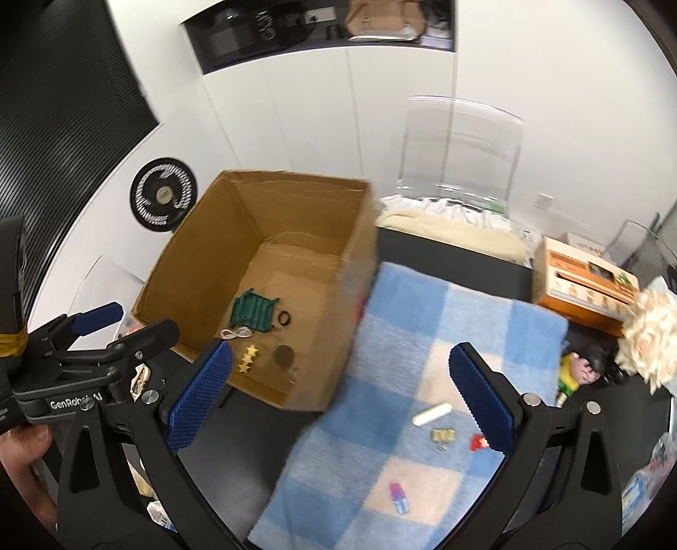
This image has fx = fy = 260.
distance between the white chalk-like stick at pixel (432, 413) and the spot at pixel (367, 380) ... 11.6 cm
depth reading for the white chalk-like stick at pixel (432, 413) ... 33.3 cm
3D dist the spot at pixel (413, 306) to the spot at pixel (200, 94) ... 152.3 cm
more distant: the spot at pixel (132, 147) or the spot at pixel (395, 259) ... the spot at pixel (132, 147)
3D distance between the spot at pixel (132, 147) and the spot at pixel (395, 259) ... 127.9 cm
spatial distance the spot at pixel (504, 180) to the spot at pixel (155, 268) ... 111.9 cm
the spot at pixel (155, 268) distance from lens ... 31.8 cm
